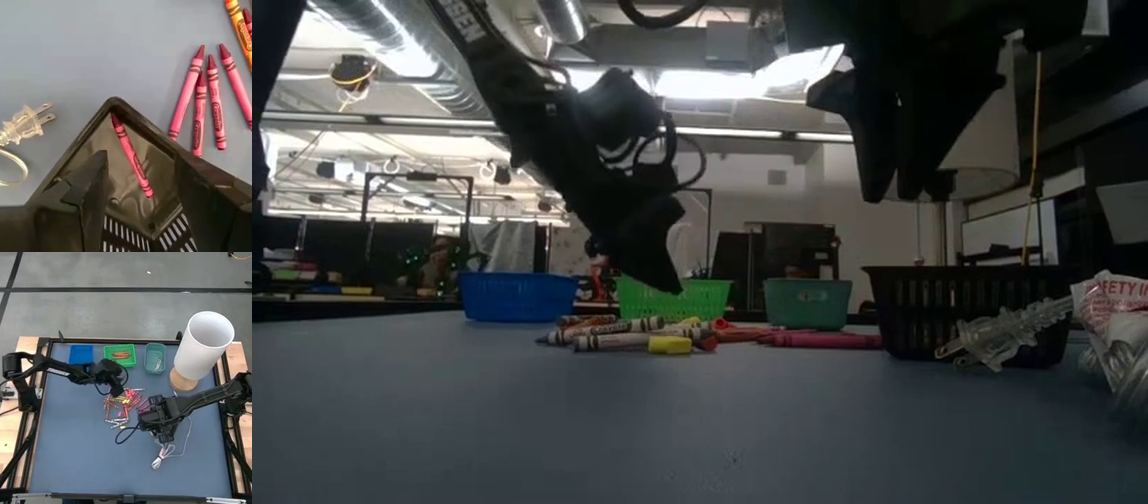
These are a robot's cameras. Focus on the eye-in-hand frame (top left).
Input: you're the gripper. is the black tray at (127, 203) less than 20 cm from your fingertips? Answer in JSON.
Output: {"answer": true}
